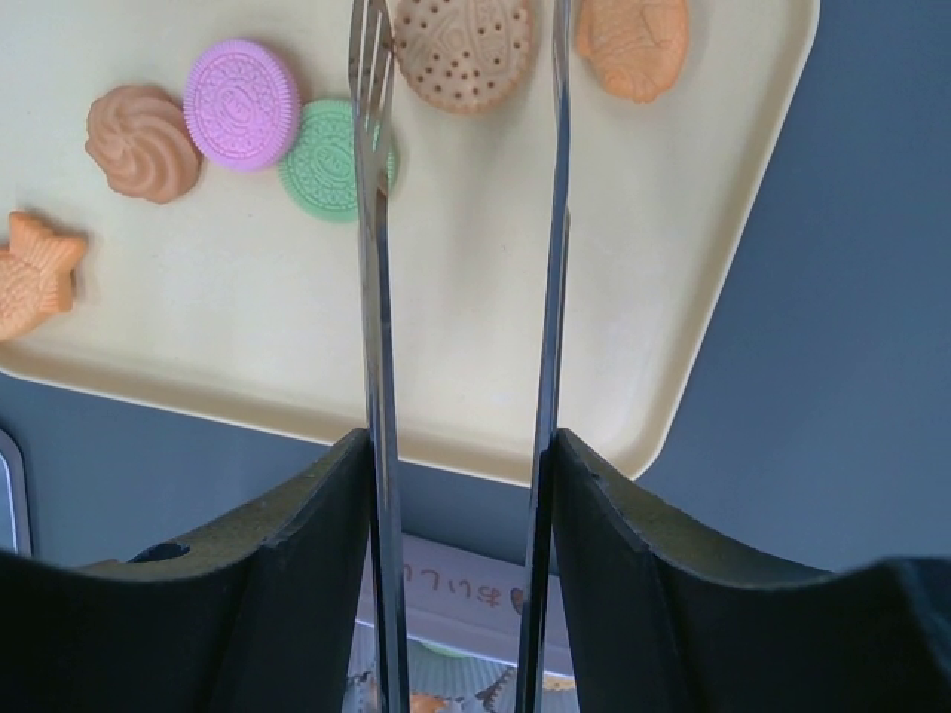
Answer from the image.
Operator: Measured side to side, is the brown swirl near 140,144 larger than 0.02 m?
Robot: Yes
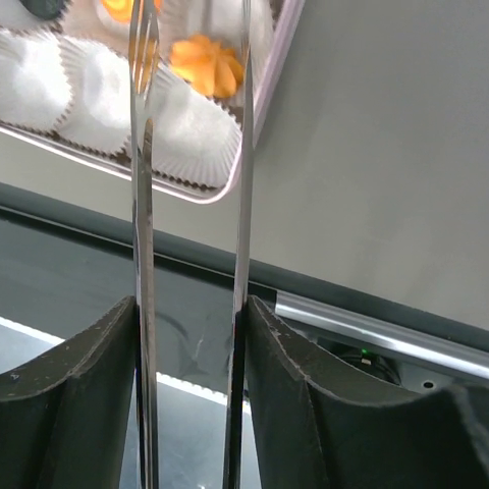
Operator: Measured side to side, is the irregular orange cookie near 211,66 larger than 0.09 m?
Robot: No
